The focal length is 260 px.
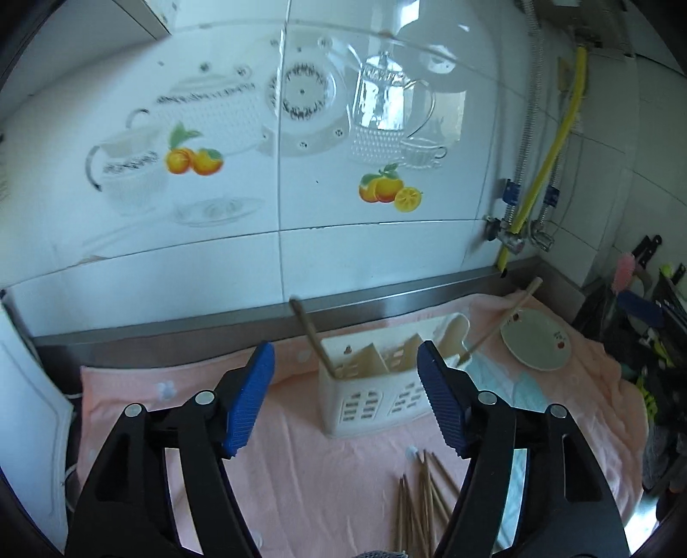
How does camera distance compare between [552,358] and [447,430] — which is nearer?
[447,430]

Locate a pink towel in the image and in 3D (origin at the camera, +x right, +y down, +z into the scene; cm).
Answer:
[301,472], at (-5.6, 24.2, 26.0)

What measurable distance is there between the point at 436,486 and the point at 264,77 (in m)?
0.513

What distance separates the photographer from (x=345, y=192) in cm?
31.1

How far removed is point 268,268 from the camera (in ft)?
1.077

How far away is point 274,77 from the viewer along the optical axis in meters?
0.207

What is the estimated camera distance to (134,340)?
0.276 m

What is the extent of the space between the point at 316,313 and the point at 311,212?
0.141 meters

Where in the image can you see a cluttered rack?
(644,326)

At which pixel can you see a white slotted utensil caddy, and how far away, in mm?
(369, 399), 262 mm

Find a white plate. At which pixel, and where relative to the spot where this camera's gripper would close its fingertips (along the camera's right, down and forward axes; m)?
(537, 344), offset (0.415, 0.109, 0.321)

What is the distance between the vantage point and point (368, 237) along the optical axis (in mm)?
360

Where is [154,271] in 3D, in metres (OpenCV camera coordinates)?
(-0.237, -0.008, 0.265)

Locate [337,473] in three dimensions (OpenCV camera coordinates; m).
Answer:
(-0.011, 0.245, 0.264)

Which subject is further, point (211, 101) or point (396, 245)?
point (396, 245)

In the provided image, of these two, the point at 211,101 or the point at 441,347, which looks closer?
the point at 211,101

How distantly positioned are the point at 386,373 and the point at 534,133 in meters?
0.511

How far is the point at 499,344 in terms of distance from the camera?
0.466 metres

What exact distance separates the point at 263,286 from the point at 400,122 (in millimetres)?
276

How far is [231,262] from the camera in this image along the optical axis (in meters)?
0.304

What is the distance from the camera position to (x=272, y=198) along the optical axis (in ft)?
0.926
